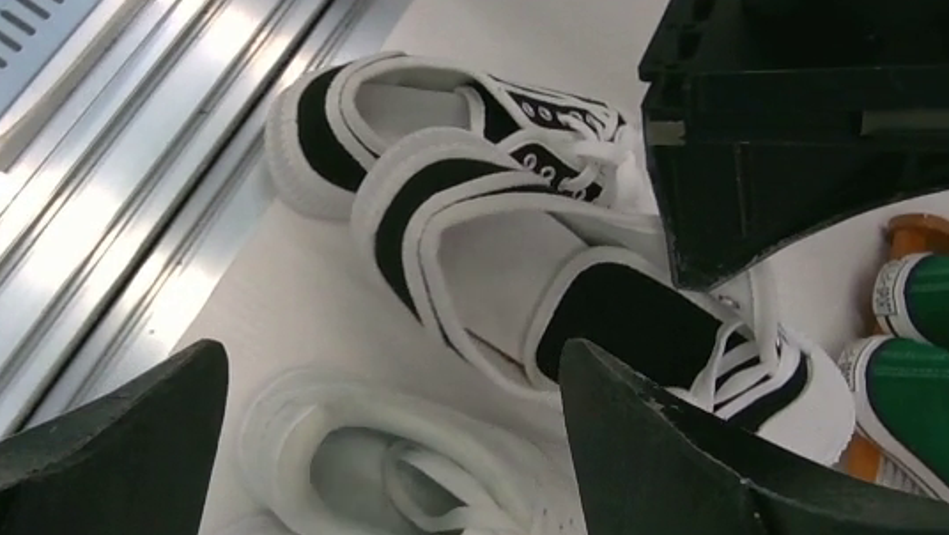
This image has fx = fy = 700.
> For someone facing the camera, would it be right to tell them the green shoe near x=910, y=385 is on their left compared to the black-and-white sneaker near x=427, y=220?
yes
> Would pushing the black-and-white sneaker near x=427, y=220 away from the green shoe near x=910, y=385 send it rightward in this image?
no
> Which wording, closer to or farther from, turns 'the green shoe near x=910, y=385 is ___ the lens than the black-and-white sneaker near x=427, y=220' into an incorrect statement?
closer to
